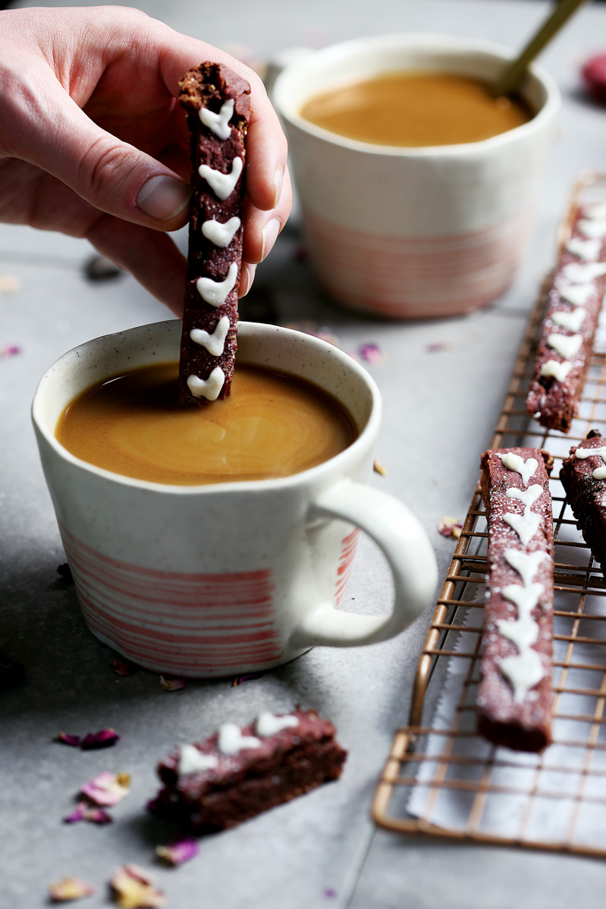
Input: How long is the mug rim seen at (211,485) in reality? Tell me briefly.
Output: around 3.7 in
Input: will need to grip the red velvet biscotti stick seen at (211,229), how wide is it
Tell me briefly.
Output: Probably around 0.6 in.
Input: Quick check: width of the biscotti on cooling rack seen at (518,601)? Tell me briefly.
Output: About 0.7 in across.
Input: What width must the gripper clear to close on the ceramic mug seen at (226,531)? Tell me briefly.
Output: Maybe 3.8 in.
Input: If I drew a straight line from the ceramic mug seen at (226,531) to the biscotti on cooling rack seen at (518,601), how long would it be? Tell me briefly.
Output: Close to 3.2 in.
Input: The mug rim seen at (211,485) is how far from the camera? Tell me briefly.
Output: Roughly 14.1 in.
